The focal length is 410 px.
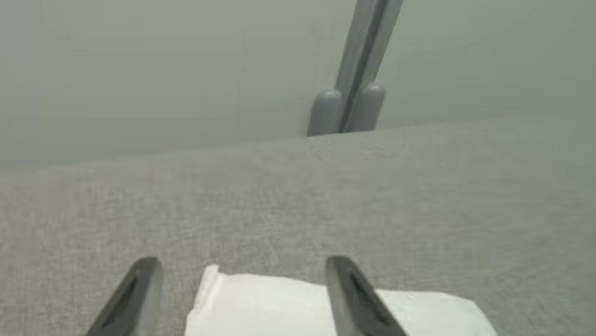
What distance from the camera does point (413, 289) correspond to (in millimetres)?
202

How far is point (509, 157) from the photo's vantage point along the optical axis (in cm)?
32.8

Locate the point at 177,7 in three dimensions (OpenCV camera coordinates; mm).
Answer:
(-138, -181, 489)

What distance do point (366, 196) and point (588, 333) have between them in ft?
0.428

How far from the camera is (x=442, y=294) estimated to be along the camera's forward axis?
20.1cm

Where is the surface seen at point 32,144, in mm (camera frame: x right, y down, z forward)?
(-342, -33, 508)

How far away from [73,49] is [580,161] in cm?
50.7

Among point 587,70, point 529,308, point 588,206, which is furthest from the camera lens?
point 587,70

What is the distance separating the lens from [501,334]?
18.9 cm

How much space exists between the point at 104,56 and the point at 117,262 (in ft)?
1.228

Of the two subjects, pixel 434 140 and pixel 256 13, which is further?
pixel 256 13

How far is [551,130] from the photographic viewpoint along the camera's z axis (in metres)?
0.381

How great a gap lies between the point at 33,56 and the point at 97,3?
0.096m

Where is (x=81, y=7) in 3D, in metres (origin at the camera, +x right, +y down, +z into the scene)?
(-0.231, -0.172, 0.447)

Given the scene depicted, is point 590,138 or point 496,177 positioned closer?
point 496,177

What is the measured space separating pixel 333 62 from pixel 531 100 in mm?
427

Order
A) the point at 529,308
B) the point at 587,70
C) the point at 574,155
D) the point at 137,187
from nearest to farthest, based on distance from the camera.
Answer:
1. the point at 529,308
2. the point at 137,187
3. the point at 574,155
4. the point at 587,70

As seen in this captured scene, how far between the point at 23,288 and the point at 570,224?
0.311 metres

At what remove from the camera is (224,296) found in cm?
17.8

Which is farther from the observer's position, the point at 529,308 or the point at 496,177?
the point at 496,177

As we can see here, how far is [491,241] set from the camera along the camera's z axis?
242mm

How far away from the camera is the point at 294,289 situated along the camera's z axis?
0.187m

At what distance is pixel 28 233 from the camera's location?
0.194 m
